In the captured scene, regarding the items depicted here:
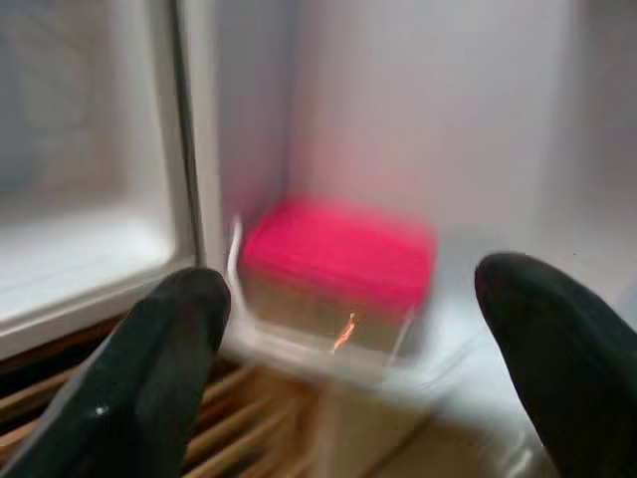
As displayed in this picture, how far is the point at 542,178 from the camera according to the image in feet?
0.748

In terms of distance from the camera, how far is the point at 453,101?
0.740 feet

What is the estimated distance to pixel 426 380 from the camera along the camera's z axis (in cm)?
28.4

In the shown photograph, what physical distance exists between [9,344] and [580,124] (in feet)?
1.369

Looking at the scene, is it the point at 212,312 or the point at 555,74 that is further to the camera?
the point at 555,74

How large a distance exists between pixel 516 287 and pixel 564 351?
0.017 m

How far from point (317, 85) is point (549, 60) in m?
0.125

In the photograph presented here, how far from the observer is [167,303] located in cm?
7.3

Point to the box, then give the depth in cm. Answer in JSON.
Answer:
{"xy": [332, 269], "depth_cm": 25.6}

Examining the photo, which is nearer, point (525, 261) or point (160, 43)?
point (525, 261)

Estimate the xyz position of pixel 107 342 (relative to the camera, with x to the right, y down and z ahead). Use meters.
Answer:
(-0.034, 0.016, 0.064)

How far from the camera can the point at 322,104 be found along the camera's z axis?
25.0cm

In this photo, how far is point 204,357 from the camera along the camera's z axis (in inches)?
3.28

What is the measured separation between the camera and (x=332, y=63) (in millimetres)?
238

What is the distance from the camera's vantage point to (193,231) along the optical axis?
0.362 metres

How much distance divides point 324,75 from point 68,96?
1.021 feet

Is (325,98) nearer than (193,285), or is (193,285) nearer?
(193,285)

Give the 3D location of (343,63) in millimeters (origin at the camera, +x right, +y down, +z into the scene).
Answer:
(13, -102, 236)
